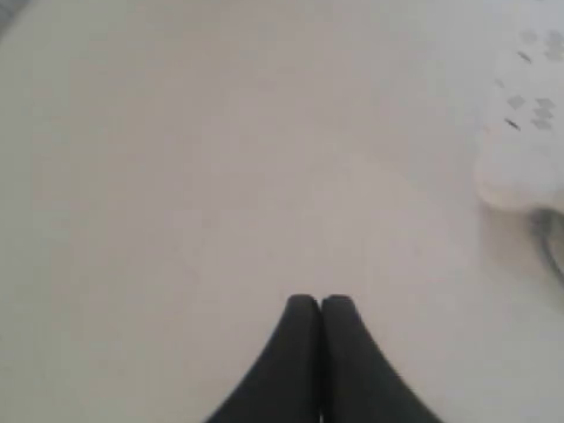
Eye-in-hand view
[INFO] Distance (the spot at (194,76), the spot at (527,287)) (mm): 298
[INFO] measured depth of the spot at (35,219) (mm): 487
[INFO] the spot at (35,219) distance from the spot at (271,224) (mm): 221
